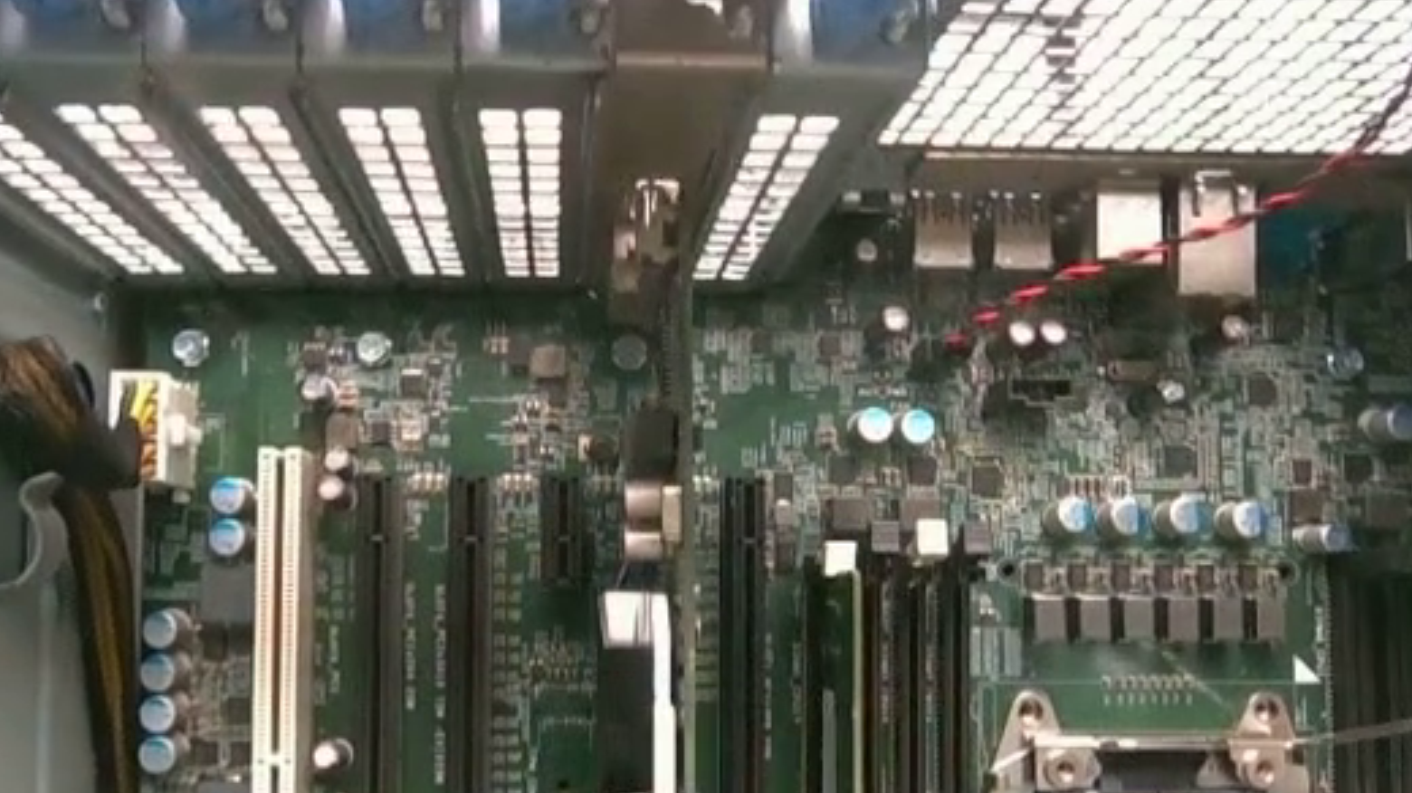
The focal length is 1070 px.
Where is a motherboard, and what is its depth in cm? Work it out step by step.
Location: (1006, 683)
Opposite edges: (146, 627), (1332, 635)
Size in the image = sqrt((1332 - 146)^2 + (635 - 627)^2) = 1186 px
Actual size ≈ 27.2 cm
Distance from the camera = focal length * actual size / size in the image = 1070 * 27.2 / 1186 = 24.5 cm
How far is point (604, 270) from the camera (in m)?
0.227
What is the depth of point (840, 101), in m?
0.149
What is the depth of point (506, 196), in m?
0.186
